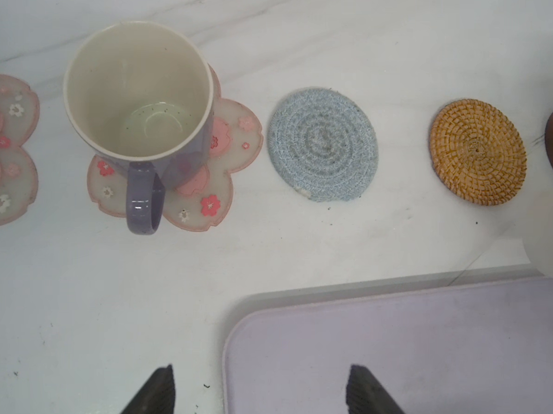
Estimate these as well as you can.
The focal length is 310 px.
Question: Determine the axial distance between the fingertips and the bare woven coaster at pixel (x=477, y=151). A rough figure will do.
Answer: roughly 10 inches

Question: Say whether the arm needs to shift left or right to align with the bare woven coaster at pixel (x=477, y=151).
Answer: right

